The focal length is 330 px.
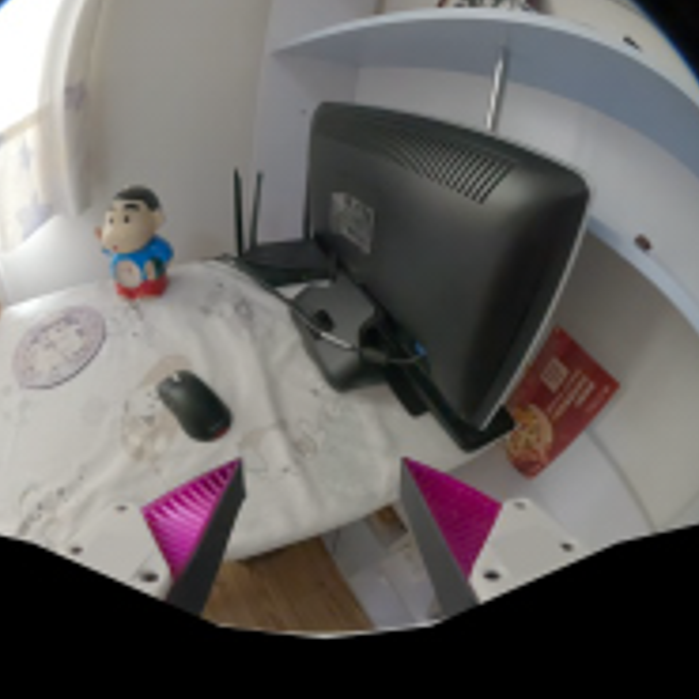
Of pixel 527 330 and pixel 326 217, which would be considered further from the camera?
pixel 326 217

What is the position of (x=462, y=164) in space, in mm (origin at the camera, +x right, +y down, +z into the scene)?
(105, -164, 250)

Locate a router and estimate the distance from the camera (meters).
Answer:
[281, 262], 0.693 meters

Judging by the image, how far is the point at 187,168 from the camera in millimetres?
723

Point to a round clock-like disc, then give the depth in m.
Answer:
[58,349], 0.416 m

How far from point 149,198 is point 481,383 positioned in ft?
2.005

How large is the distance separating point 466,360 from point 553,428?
1.207 ft

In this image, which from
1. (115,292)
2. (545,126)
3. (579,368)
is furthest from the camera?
(115,292)

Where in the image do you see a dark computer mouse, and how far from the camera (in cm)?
(190, 402), 39.3 cm

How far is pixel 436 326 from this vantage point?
14.26 inches

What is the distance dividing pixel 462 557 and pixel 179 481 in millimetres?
363

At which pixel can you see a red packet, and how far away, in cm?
(561, 402), 52.1 cm

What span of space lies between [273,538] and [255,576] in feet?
3.318

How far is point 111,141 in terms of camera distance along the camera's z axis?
55.4 centimetres

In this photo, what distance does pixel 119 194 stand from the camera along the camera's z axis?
0.434 m

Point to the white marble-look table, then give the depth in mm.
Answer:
[73,447], 312 mm

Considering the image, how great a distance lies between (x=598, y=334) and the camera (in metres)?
0.447

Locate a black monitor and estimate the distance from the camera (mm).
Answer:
(451,221), 282 mm

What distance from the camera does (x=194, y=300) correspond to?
0.590m

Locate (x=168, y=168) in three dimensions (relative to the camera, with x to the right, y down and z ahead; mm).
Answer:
(-484, -492, 697)

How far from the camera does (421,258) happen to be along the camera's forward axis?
33.8 cm

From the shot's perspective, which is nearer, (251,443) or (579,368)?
(251,443)

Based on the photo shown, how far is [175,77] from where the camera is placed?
0.522 m
